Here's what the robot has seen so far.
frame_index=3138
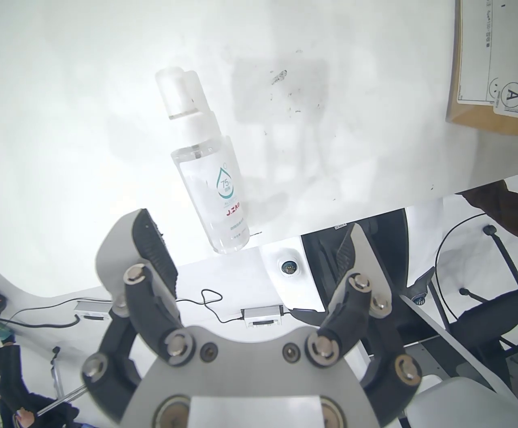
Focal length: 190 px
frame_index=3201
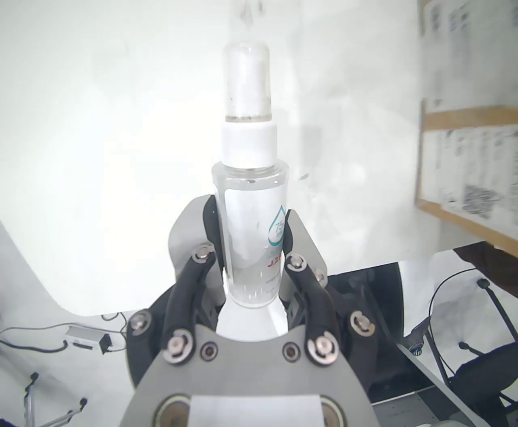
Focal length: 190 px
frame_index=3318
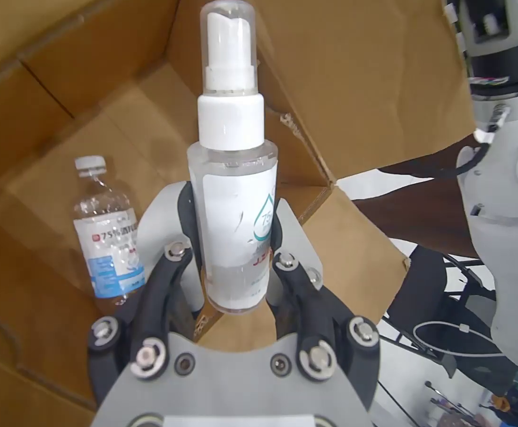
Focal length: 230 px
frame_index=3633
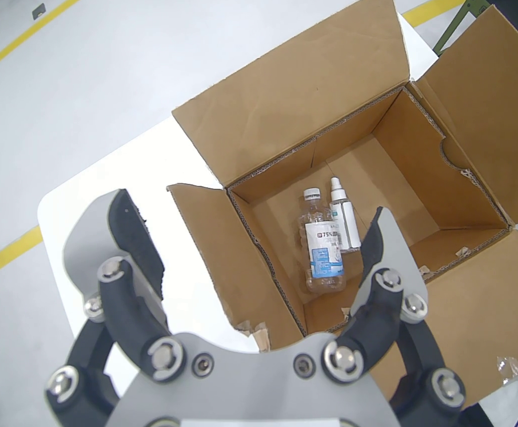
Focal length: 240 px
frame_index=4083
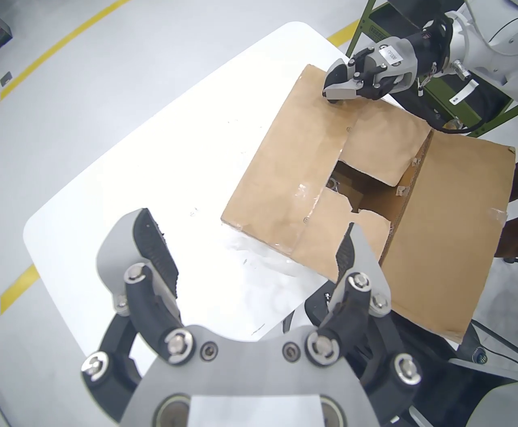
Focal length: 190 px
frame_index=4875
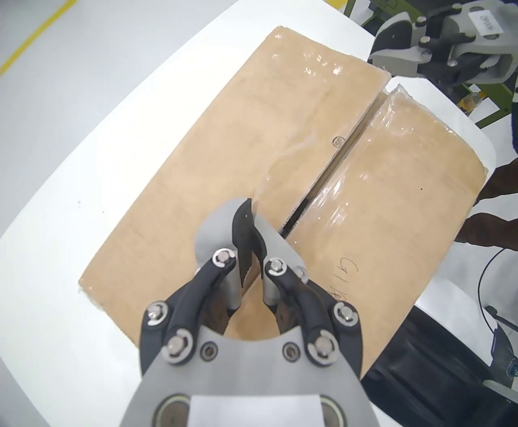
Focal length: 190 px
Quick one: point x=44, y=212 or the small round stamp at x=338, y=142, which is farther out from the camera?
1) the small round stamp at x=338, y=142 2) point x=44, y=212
2
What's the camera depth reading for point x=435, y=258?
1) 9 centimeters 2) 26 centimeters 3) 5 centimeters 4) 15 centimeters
4
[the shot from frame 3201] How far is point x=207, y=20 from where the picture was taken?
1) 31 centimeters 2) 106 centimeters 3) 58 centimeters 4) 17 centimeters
4
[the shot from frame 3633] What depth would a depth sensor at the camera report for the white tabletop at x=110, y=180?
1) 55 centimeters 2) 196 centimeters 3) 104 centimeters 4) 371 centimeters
1
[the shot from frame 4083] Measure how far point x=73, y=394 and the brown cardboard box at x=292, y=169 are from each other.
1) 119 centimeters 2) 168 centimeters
2
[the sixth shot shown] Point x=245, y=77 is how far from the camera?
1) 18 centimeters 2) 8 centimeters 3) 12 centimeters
1
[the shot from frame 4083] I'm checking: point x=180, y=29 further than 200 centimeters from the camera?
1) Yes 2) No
2
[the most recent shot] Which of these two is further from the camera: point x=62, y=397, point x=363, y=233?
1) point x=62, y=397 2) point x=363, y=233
1
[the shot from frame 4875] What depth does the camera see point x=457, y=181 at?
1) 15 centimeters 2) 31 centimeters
1
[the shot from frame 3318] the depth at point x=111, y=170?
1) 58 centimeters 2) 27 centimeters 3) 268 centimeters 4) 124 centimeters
2
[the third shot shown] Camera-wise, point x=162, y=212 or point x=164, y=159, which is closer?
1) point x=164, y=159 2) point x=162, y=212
2
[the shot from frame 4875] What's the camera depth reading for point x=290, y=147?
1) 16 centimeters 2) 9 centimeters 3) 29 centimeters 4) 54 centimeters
1
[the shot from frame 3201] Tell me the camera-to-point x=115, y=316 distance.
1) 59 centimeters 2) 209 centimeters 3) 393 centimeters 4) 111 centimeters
4
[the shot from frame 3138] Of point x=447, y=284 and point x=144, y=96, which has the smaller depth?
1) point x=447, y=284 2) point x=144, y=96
2
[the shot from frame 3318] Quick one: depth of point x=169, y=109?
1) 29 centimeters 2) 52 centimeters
1
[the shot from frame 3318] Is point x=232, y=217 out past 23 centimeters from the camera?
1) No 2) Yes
1
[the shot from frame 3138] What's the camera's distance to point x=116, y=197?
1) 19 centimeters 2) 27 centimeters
1
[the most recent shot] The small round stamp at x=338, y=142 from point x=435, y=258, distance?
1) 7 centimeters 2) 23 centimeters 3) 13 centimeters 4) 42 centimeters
3
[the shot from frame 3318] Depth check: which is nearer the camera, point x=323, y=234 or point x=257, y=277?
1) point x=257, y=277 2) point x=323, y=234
1
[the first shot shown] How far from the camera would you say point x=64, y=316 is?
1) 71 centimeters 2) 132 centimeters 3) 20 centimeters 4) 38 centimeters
2
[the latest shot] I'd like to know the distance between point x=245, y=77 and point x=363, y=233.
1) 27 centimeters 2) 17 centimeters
2
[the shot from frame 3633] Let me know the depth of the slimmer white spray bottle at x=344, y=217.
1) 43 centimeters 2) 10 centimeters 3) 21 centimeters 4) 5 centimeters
1
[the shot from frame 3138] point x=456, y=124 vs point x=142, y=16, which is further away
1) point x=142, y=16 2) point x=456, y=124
2
